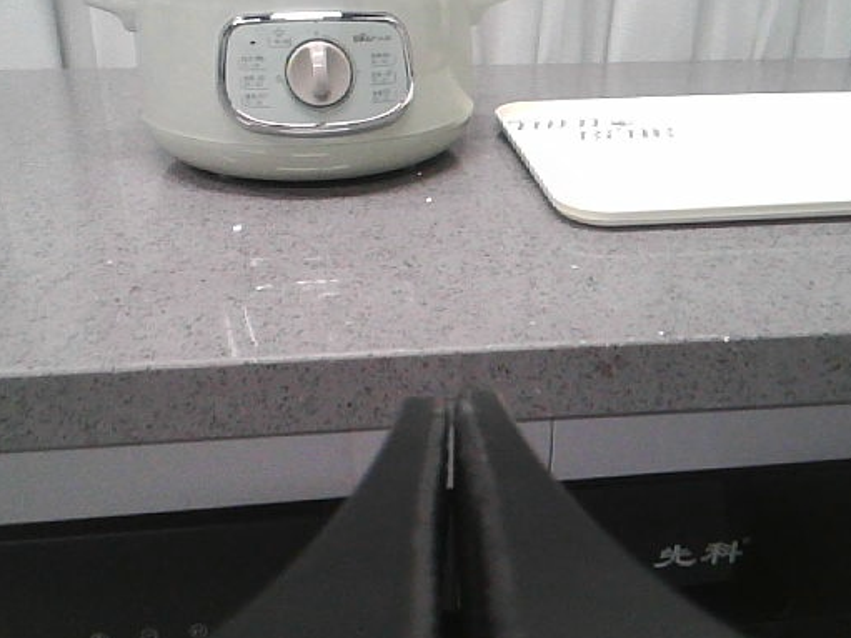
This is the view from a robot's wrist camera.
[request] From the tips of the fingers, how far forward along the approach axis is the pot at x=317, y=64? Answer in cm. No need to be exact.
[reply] About 40 cm, forward only.
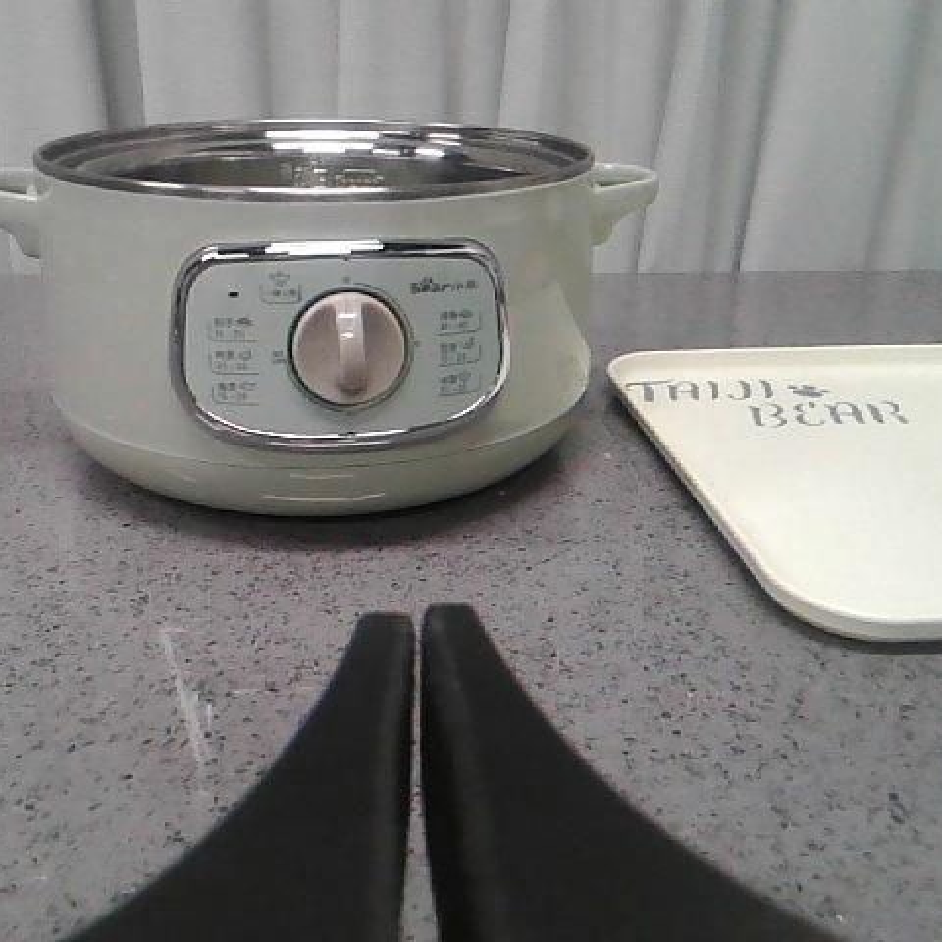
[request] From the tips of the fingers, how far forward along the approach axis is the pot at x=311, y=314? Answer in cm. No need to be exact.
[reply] About 22 cm, forward only.
